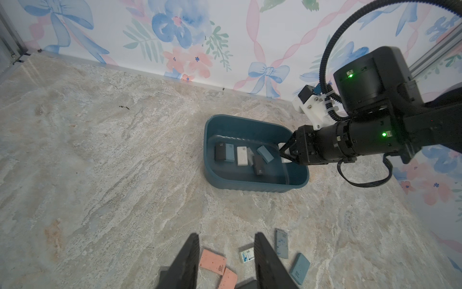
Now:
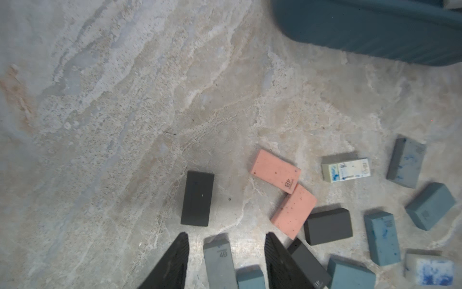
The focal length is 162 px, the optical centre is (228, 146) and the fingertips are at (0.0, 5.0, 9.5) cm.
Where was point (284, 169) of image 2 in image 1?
[217, 259]
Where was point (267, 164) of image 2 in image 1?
[207, 257]
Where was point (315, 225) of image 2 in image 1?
out of view
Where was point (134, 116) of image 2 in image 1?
[129, 240]
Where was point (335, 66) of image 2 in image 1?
[238, 197]
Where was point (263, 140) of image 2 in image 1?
[205, 243]
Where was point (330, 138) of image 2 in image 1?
[241, 235]
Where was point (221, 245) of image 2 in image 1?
out of view
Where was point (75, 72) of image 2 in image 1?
[96, 218]
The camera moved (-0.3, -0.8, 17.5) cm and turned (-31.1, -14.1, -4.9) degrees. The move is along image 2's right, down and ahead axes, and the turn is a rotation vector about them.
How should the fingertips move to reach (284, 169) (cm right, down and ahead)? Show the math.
In image 1: (217, 259)
Lens distortion: small
Corrected for the turn = (217, 259) rotated by (31.1, 14.1, 4.9) degrees = (252, 157)
Disparity in x = 252 - 284 = -32 px
Pixels from centre = 252 - 228 = 24 px
Depth = (focal length × move right - pixels from centre × move ahead) / disparity = (162 × (-0.3) - 24 × 17.5) / (-32) = (-48.6 - 420) / (-32) = -468.6 / (-32) = 14.6 cm
Right of the camera ≈ 5.1 cm
Down from the camera ≈ 1.9 cm
Offset = (right, down, depth) - fingertips = (5.1, 1.9, 14.6) - (0.0, 5.0, 9.5) = (5.1, -3.1, 5.1) cm
Between the fingers? no
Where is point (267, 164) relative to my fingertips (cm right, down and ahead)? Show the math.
In image 1: (207, 257)
Lens distortion: small
Corrected for the turn = (207, 257) rotated by (31.1, 14.1, 4.9) degrees = (244, 155)
Disparity in x = 244 - 267 = -23 px
Pixels from centre = 244 - 228 = 16 px
Depth = (focal length × move right - pixels from centre × move ahead) / disparity = (162 × (-0.3) - 16 × 17.5) / (-23) = (-48.6 - 280) / (-23) = -328.6 / (-23) = 14.3 cm
Right of the camera = (x - centre x) × depth / focal length = (267 - 228) × 14.3 / 162 = 3.4 cm
Down from the camera = (y - centre y) × depth / focal length = (164 - 146) × 14.3 / 162 = 1.6 cm
Offset = (right, down, depth) - fingertips = (3.4, 1.6, 14.3) - (0.0, 5.0, 9.5) = (3.4, -3.4, 4.8) cm
Between the fingers? no
